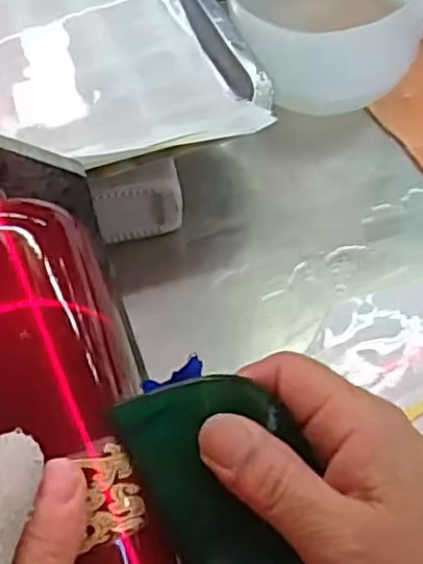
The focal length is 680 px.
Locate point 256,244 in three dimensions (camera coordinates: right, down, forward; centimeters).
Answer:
(2.7, -2.2, 40.1)

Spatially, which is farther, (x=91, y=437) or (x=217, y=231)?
(x=217, y=231)

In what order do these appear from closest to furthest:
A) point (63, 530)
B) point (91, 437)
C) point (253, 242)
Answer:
1. point (63, 530)
2. point (91, 437)
3. point (253, 242)

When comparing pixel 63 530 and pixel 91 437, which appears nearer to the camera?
pixel 63 530

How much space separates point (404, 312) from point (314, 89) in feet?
0.457

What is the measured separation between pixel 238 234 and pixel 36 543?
24.2cm

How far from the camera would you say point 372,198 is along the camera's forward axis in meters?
0.413

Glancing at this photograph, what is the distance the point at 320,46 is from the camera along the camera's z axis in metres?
0.386

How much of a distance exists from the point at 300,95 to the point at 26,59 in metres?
0.167

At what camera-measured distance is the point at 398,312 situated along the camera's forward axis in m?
0.364

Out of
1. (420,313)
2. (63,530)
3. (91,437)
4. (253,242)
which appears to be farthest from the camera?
(253,242)

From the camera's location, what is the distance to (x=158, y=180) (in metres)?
0.362

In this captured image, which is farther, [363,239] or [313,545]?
[363,239]

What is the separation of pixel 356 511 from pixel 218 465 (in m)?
0.046

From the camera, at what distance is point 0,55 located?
1.330 ft

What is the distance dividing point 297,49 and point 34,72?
0.156 m

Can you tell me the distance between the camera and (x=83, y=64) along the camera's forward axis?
403 millimetres

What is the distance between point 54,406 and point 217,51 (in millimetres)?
256

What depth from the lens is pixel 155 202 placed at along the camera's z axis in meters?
0.381

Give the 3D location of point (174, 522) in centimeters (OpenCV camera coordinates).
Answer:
(-1.3, 8.2, 23.8)

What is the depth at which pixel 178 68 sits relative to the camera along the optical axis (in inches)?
15.59

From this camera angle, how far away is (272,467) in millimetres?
226

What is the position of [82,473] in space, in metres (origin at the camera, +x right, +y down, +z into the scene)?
(-0.039, 0.058, 0.209)
